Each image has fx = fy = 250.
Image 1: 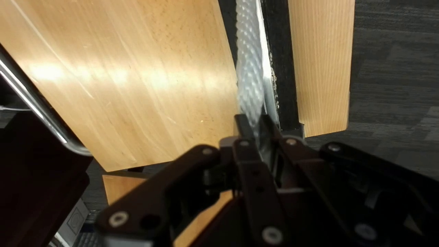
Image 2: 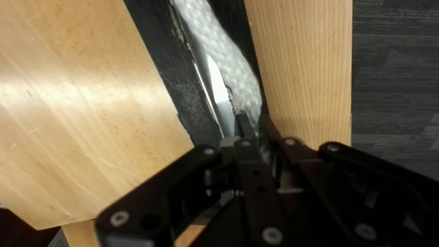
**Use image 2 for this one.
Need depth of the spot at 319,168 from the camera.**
3.9 in

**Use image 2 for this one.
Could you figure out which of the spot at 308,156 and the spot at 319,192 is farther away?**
The spot at 308,156

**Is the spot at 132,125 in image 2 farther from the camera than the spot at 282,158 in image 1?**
Yes

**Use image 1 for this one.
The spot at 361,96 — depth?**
57.9 in

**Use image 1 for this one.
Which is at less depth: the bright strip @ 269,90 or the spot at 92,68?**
The bright strip @ 269,90

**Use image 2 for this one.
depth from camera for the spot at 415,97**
52.3 in

